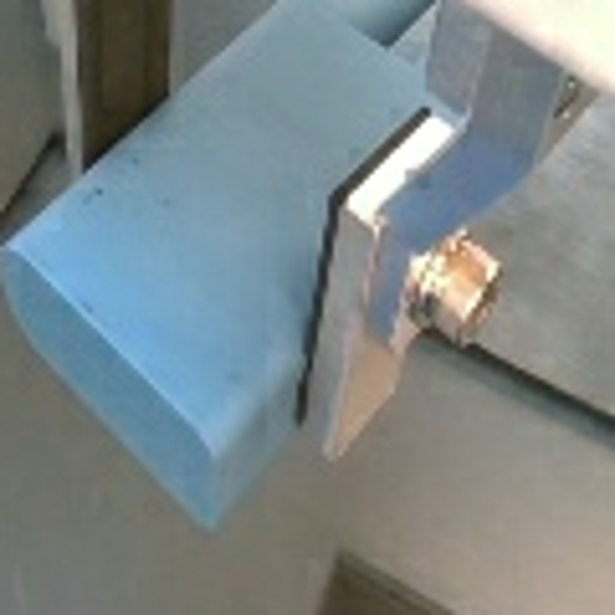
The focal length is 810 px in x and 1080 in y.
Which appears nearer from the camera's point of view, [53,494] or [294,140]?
[294,140]

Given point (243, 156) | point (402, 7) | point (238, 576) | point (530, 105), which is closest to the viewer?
point (530, 105)

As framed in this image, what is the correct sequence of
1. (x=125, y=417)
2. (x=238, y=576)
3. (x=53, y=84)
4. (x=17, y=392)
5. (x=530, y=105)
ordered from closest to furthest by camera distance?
1. (x=530, y=105)
2. (x=125, y=417)
3. (x=238, y=576)
4. (x=17, y=392)
5. (x=53, y=84)

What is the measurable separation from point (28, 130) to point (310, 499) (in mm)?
207

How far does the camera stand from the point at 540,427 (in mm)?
395

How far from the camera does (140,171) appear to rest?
0.155m

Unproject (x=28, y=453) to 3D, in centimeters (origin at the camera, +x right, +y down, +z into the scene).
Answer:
(-12.5, 4.8, 34.3)

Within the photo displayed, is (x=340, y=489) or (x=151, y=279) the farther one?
(x=340, y=489)

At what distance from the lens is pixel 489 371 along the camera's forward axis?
406mm

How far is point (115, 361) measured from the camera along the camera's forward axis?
0.136 meters

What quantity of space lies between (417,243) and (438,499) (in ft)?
0.871

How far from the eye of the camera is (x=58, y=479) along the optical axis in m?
0.340

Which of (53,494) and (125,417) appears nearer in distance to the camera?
(125,417)

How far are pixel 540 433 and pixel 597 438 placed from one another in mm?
26

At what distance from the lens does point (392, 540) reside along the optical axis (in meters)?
0.354

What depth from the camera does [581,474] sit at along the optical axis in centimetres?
38.7

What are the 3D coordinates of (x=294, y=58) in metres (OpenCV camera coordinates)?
(-0.003, -0.039, 0.178)

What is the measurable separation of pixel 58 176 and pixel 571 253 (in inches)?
10.01

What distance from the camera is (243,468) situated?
5.36 inches

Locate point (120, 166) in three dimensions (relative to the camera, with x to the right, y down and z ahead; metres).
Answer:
(-0.036, -0.020, 0.155)

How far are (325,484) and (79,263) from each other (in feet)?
0.767

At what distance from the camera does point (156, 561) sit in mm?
330

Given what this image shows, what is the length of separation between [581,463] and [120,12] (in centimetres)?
30.0
